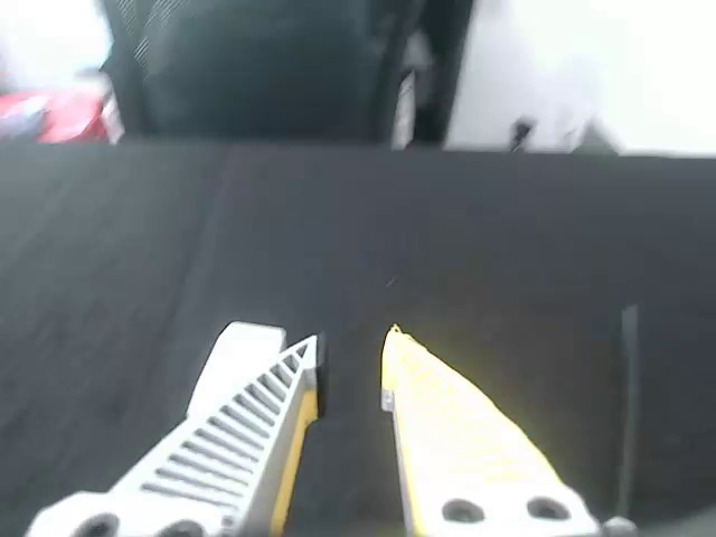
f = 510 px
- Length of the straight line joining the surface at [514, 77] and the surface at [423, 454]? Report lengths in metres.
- Around 1.229 m.
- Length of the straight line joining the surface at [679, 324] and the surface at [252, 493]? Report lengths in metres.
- Around 0.315 m.
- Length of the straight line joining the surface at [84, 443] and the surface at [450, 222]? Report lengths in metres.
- Around 0.264 m.
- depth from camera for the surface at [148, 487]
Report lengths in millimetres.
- 79 mm from the camera.
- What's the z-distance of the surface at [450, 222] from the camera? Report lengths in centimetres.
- Its depth is about 37.1 cm.
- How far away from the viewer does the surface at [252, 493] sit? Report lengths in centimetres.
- That's 8.0 cm.
